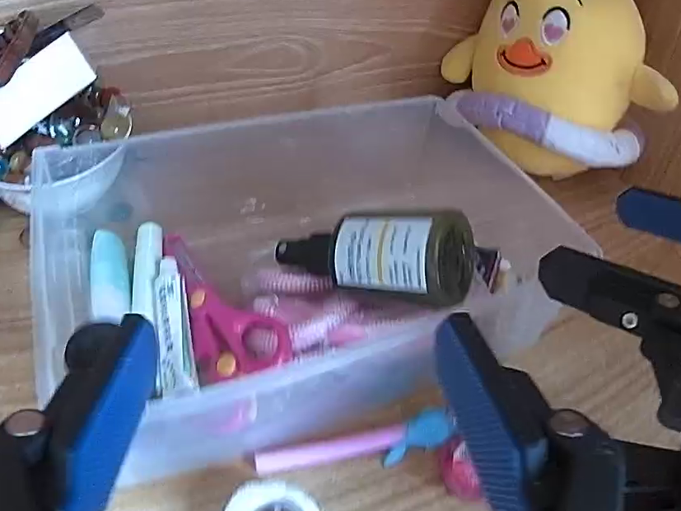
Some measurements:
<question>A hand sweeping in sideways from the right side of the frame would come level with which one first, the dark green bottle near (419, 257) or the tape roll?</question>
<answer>The dark green bottle.</answer>
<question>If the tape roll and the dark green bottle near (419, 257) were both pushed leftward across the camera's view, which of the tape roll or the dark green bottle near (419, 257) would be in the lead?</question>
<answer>The tape roll.</answer>
